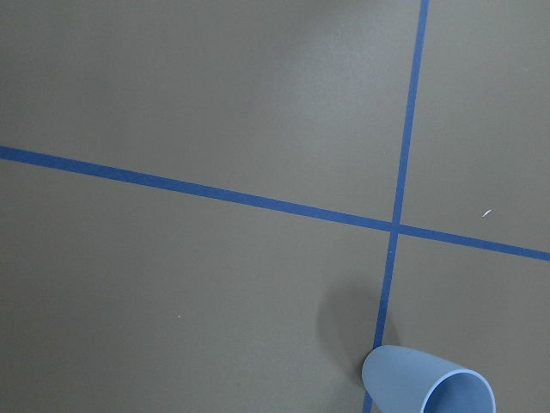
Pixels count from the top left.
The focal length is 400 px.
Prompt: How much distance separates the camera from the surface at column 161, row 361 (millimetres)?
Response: 346 millimetres

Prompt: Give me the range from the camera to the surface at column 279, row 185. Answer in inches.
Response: 15.0 inches

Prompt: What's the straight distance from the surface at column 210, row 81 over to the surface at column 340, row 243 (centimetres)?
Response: 19.8 centimetres

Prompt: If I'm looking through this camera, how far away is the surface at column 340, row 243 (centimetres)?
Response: 40.1 centimetres

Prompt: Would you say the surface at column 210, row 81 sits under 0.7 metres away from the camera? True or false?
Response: true

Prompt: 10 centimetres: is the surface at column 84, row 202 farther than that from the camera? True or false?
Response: true

